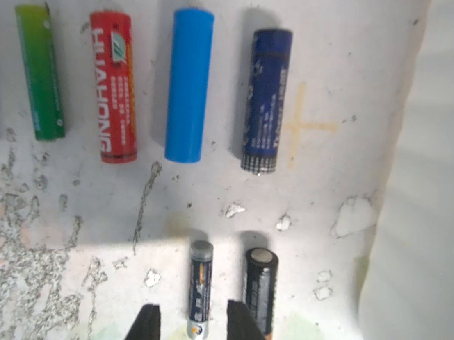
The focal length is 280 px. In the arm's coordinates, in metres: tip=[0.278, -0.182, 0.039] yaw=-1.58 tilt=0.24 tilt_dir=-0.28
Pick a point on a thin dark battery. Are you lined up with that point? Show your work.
Thin dark battery: at (200, 248)
Going straight down, the gripper lands at: (191, 264)
Gap right in the image ≈ 0.004 m
Gap up in the image ≈ 0.005 m
Image right, in the arm's axes = (cos(yaw), sin(yaw)) = (cos(-1.58), sin(-1.58)) = (-0.009, -1.000)
Image up, in the arm's axes = (-sin(yaw), cos(yaw)) = (1.000, -0.009)
Move = gap right × image right + gap up × image up = 0.004 × (-0.009, -1.000) + 0.005 × (1.000, -0.009) = (0.005, -0.004) m
Goal = tip + move = (0.278, -0.182) + (0.005, -0.004) = (0.283, -0.186) m
Distance to move = √(0.005² + (-0.004)²) = 0.006 m
Lined up (within 0.02 m)? 0.006 < 0.02, so yes
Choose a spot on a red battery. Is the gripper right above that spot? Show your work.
Red battery: at (110, 25)
Going straight down, the gripper lands at: (191, 264)
Gap right in the image ≈ -0.026 m
Gap up in the image ≈ 0.087 m
Image right, in the arm's axes = (cos(yaw), sin(yaw)) = (cos(-1.58), sin(-1.58)) = (-0.009, -1.000)
Image up, in the arm's axes = (-sin(yaw), cos(yaw)) = (1.000, -0.009)
Move = gap right × image right + gap up × image up = -0.026 × (-0.009, -1.000) + 0.087 × (1.000, -0.009) = (0.087, 0.025) m
Goal = tip + move = (0.278, -0.182) + (0.087, 0.025) = (0.365, -0.157) m
Distance to move = √(0.087² + 0.025²) = 0.091 m
Lined up (within 0.02 m)? 0.091 ≥ 0.02, so no
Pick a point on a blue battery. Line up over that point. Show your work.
Blue battery: at (271, 45)
Going straight down, the gripper lands at: (191, 264)
Gap right in the image ≈ 0.026 m
Gap up in the image ≈ 0.080 m
Image right, in the arm's axes = (cos(yaw), sin(yaw)) = (cos(-1.58), sin(-1.58)) = (-0.009, -1.000)
Image up, in the arm's axes = (-sin(yaw), cos(yaw)) = (1.000, -0.009)
Move = gap right × image right + gap up × image up = 0.026 × (-0.009, -1.000) + 0.080 × (1.000, -0.009) = (0.080, -0.027) m
Goal = tip + move = (0.278, -0.182) + (0.080, -0.027) = (0.358, -0.209) m
Distance to move = √(0.080² + (-0.027)²) = 0.084 m
Lined up already (within 0.02 m)? 0.084 ≥ 0.02, so no
